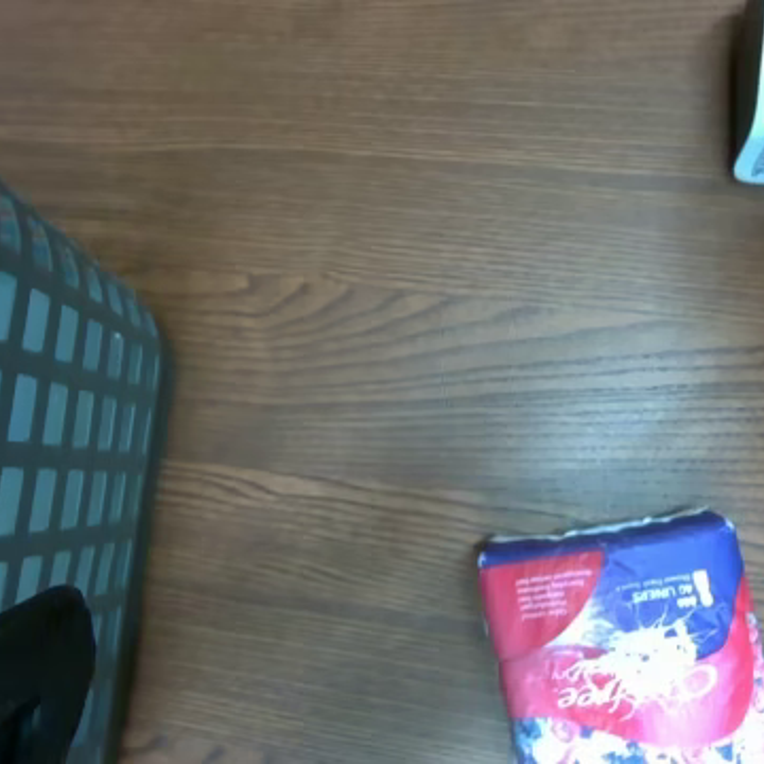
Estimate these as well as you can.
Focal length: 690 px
the snack bag at (620, 618) left or right of hand: right
the snack bag at (620, 618) forward offset from the fingertips along the approach axis: 186 mm
